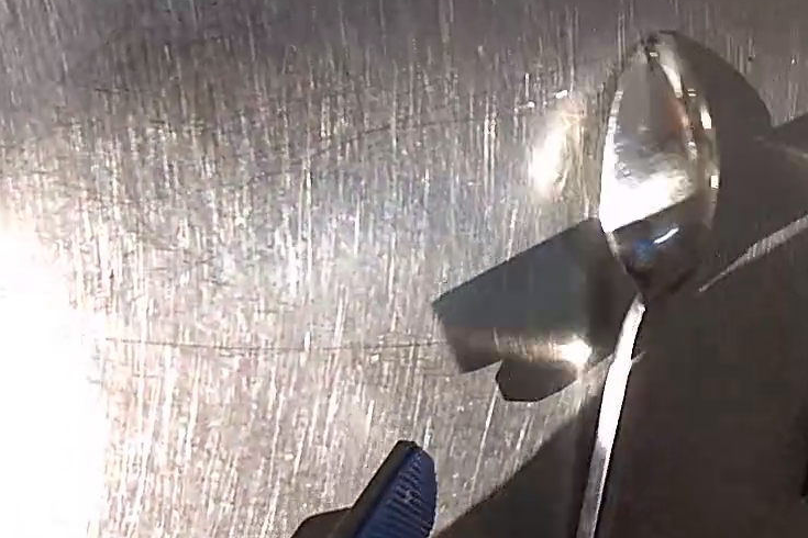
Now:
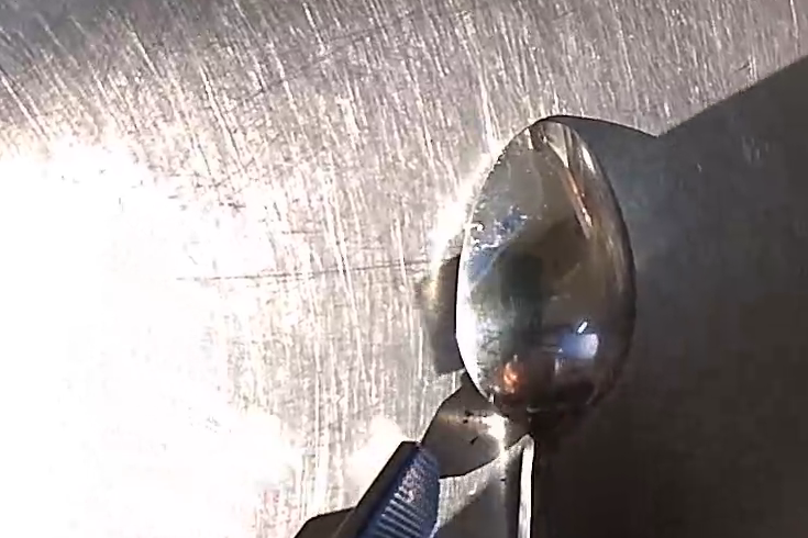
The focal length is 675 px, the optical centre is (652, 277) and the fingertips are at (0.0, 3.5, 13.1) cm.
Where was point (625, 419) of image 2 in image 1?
[543, 485]
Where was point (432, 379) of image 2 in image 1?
[376, 445]
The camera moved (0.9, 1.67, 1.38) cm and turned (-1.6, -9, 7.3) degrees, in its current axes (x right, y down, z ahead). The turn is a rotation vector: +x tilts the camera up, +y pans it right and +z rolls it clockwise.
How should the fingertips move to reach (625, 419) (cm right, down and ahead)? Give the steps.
Match in image 1: (543, 485)
Lens distortion: too large to triangulate
Depth by eye ≈ 14.2 cm
Right of the camera = (x - centre x) × depth / focal length = (625 - 652) × 14.2 / 675 = -0.6 cm
Down from the camera = (y - centre y) × depth / focal length = (419 - 277) × 14.2 / 675 = 3.0 cm
From the fingertips = (right, down, depth) - fingertips = (-0.6, 3.0, 14.2) - (0.0, 3.5, 13.1) = (-0.6, -0.5, 1.1) cm
Is that point where the fingertips would close? maybe
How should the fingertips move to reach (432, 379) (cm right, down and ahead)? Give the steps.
Match in image 1: (376, 445)
Lens distortion: too large to triangulate
Depth by eye ≈ 11.3 cm
Right of the camera ≈ -3.9 cm
Down from the camera ≈ 1.8 cm
From the fingertips = (right, down, depth) - fingertips = (-3.9, 1.8, 11.3) - (0.0, 3.5, 13.1) = (-3.9, -1.7, -1.8) cm
Is that point where the fingertips would close? no
